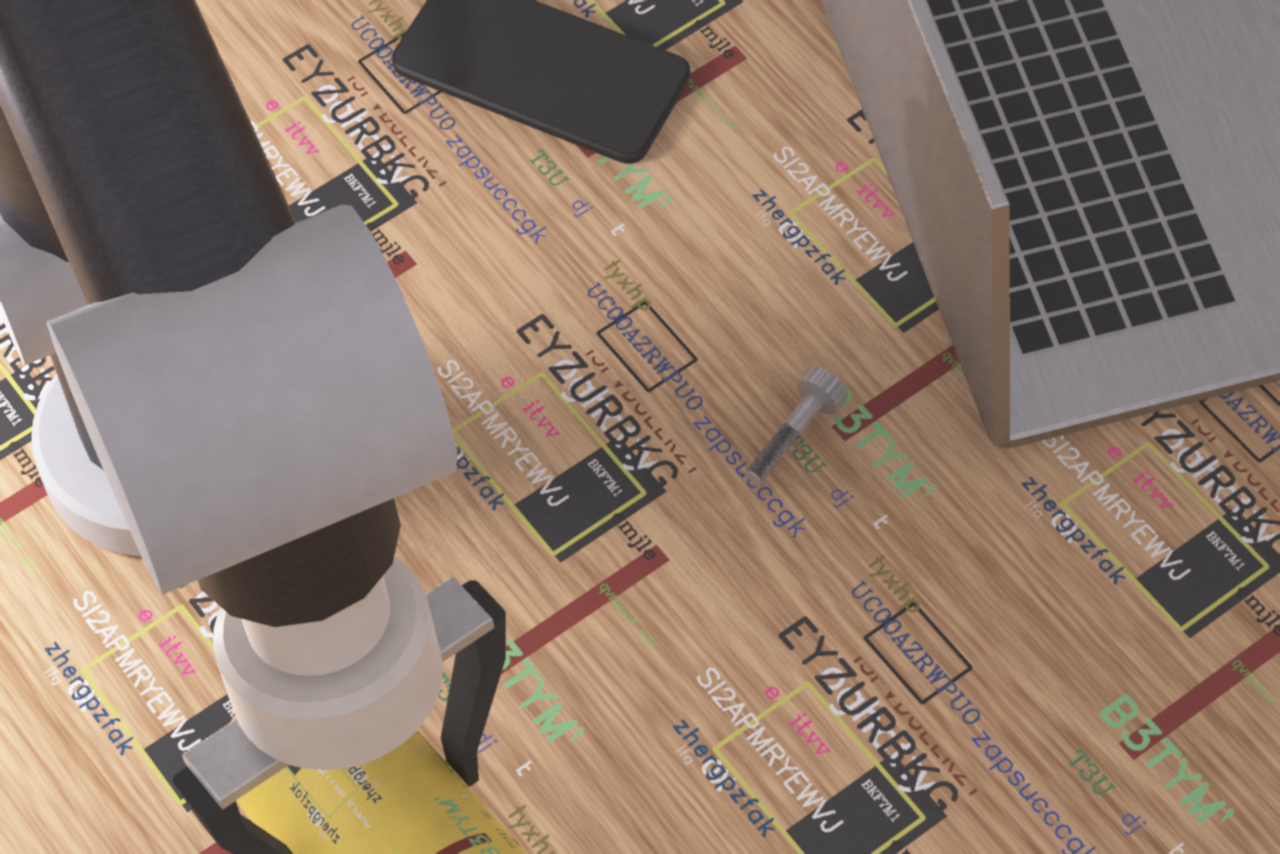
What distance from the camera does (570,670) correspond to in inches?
55.54

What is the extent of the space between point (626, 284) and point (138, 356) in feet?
2.285

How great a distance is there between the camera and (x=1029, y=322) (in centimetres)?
148.6

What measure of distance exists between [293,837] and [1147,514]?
0.549m

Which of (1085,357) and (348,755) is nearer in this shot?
(348,755)

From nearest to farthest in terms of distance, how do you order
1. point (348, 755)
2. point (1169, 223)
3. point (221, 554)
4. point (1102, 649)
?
point (221, 554) < point (348, 755) < point (1102, 649) < point (1169, 223)

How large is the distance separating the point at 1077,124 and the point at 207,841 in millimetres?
572

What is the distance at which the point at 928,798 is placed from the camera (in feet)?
4.514

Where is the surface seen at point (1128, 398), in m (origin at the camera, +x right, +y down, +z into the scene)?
(0.238, -0.014, 1.465)

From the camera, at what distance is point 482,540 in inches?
56.91

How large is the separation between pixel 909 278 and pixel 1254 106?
0.205 meters

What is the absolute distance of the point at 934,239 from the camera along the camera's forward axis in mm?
1451

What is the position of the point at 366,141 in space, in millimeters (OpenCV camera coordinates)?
(-142, -148, 1562)

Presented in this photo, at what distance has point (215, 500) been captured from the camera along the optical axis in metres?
0.837

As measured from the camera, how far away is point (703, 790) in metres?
1.380

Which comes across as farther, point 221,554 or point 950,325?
point 950,325

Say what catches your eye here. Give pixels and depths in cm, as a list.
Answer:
- phone [546, 71]: 157.2 cm

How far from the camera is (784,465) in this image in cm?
146.3
